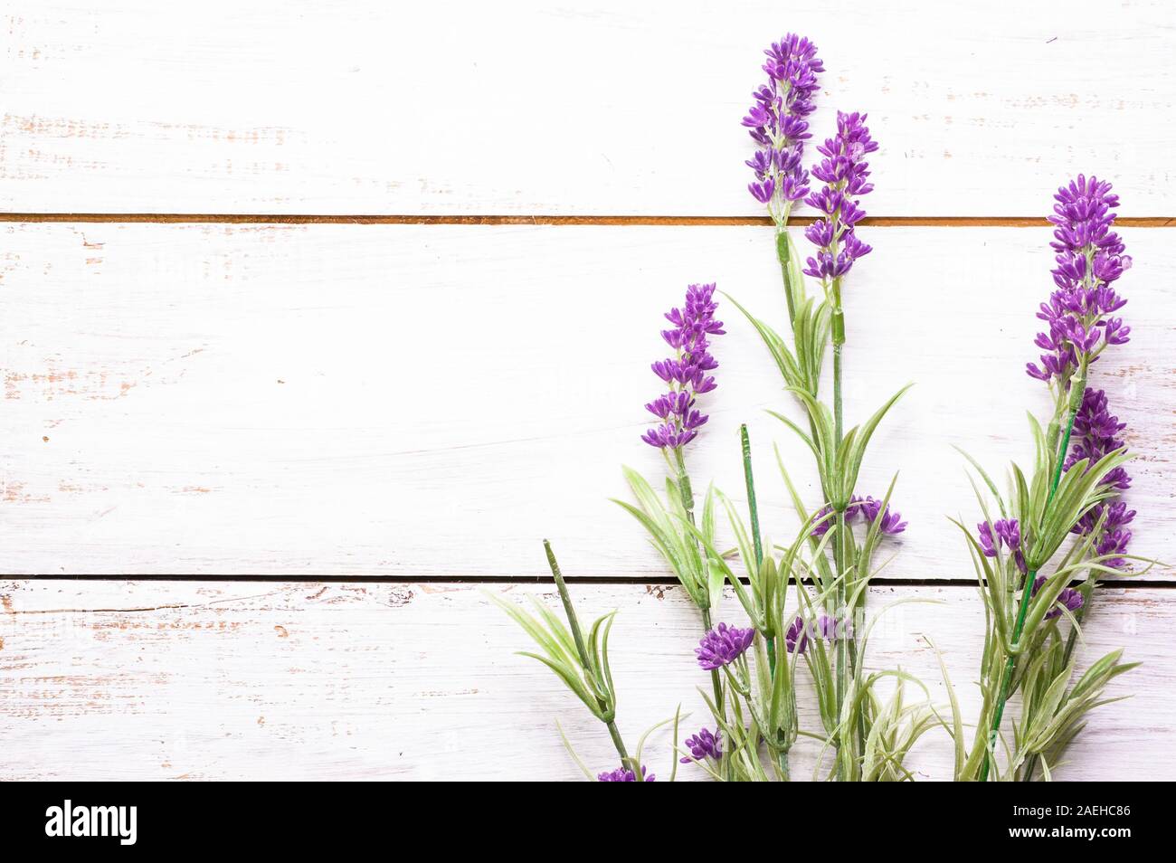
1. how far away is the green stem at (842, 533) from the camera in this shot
31.9 cm
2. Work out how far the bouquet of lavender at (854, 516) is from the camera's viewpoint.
32.5 cm
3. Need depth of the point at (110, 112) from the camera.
34.3 cm
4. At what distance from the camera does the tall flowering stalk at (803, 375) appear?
32.1 cm
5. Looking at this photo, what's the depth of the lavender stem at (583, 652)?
30.6 cm
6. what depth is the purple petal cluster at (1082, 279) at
29.8 cm
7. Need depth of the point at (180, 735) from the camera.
33.2 cm
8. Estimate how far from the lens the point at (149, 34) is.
34.4 cm
